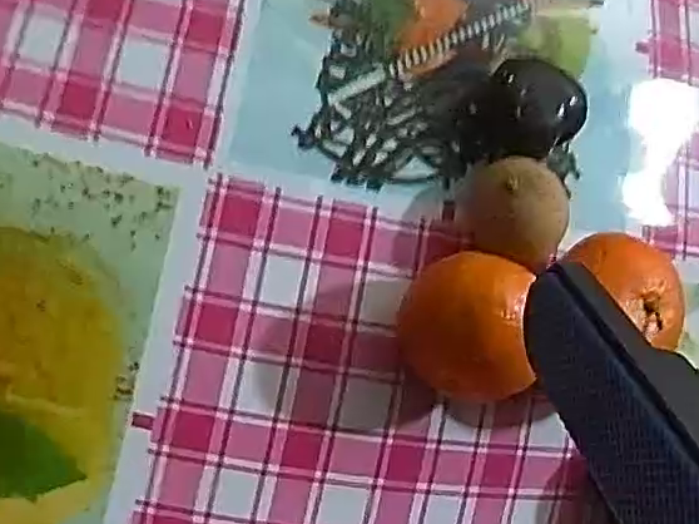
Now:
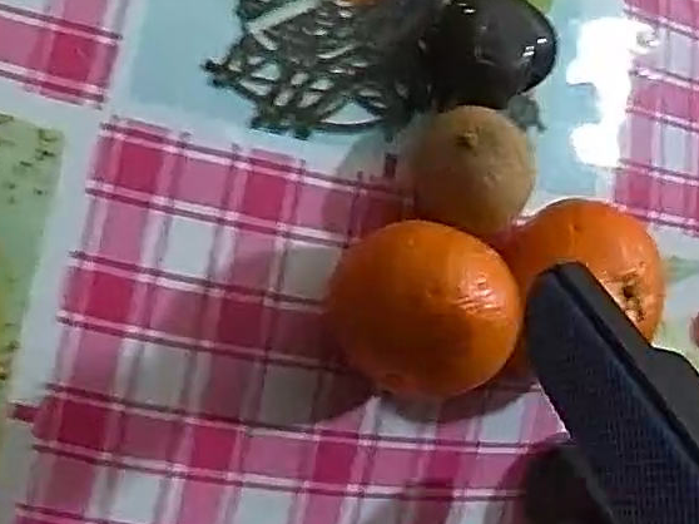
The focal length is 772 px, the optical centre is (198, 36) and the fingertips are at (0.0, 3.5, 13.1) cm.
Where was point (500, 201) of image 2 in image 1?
[539, 235]
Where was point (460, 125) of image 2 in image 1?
[504, 173]
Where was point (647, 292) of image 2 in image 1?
[666, 308]
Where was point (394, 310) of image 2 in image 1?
[450, 328]
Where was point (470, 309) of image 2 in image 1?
[511, 323]
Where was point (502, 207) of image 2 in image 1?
[542, 241]
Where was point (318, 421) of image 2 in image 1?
[392, 427]
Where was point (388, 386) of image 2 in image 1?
[447, 393]
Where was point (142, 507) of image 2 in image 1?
[241, 502]
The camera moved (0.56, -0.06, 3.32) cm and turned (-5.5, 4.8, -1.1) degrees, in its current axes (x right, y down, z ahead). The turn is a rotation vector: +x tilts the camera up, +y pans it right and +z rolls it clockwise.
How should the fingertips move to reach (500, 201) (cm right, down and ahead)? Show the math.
In image 1: (539, 235)
Lens distortion: too large to triangulate
Depth ≈ 14.0 cm
Right of the camera ≈ 5.9 cm
Down from the camera ≈ 3.2 cm
Offset = (right, down, depth) - fingertips = (5.9, 3.2, 14.0) - (0.0, 3.5, 13.1) = (5.9, -0.3, 0.9) cm
Between the fingers? no
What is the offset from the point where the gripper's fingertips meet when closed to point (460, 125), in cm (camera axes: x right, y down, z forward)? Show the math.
In image 1: (504, 173)
Lens distortion: too large to triangulate
Depth ≈ 14.7 cm
Right of the camera ≈ 5.2 cm
Down from the camera ≈ 1.8 cm
Offset = (right, down, depth) - fingertips = (5.2, 1.8, 14.7) - (0.0, 3.5, 13.1) = (5.2, -1.7, 1.6) cm
Between the fingers? no
